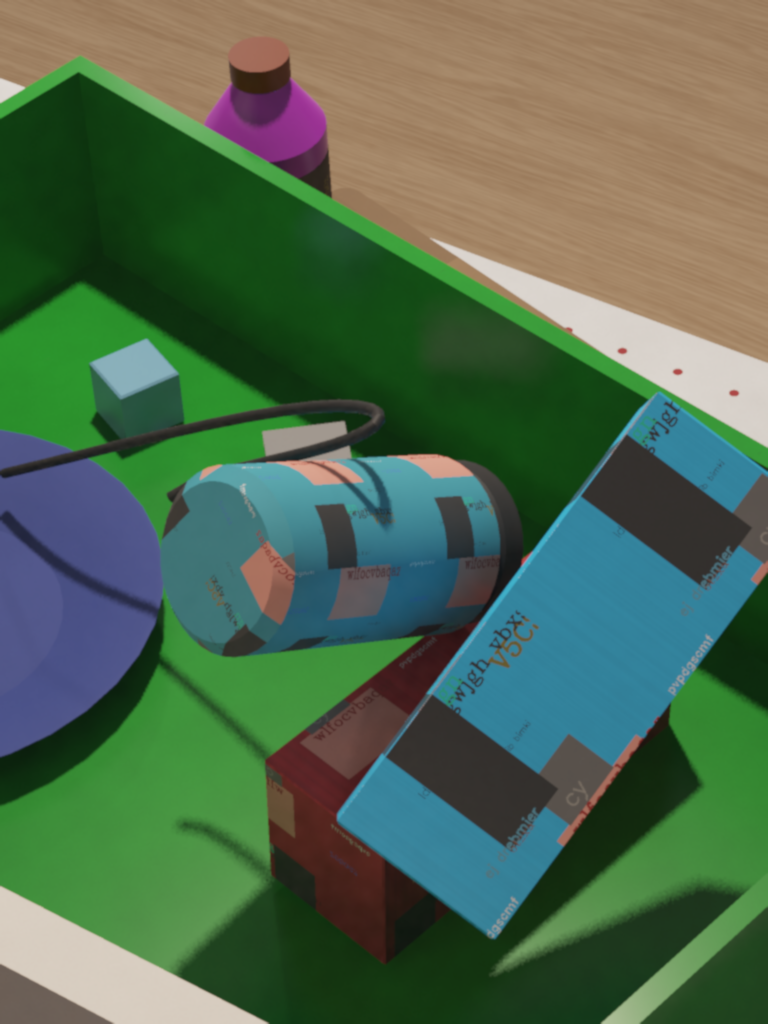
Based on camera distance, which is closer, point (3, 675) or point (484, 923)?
point (484, 923)

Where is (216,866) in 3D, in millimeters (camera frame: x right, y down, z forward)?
(-71, 151, 1315)

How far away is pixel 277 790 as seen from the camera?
1257 millimetres

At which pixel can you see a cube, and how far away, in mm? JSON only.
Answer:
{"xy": [137, 390], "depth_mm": 1492}

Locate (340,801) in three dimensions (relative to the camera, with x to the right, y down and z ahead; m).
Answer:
(-0.017, 0.116, 1.236)

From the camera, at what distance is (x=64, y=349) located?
1.566 m

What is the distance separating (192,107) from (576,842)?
179.1cm

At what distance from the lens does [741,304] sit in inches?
108.28

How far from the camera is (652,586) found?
1.158 meters

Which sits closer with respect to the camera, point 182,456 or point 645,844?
point 645,844

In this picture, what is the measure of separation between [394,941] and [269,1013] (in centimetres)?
5.9

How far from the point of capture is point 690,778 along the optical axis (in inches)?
52.69

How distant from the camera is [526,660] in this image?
115.6cm

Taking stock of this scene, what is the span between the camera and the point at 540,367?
4.556 ft

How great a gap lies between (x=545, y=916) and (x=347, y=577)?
188mm

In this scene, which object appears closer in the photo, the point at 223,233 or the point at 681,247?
the point at 223,233

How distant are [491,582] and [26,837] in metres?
0.238

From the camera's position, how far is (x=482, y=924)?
1149 mm
